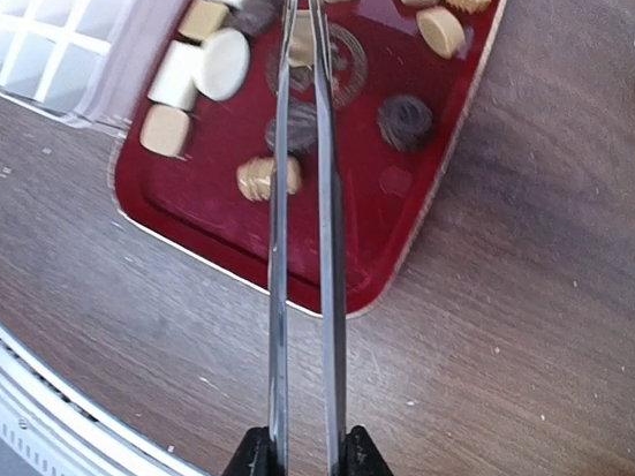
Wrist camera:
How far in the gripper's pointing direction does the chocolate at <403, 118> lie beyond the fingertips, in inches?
4.9in forward.
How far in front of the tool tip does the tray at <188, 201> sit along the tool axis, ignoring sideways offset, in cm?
Estimated 14.5cm.
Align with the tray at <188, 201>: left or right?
My answer: left.
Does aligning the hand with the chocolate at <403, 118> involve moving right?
yes
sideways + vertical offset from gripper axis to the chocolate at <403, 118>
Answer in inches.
Shift 1.9in right and 2.6in up.
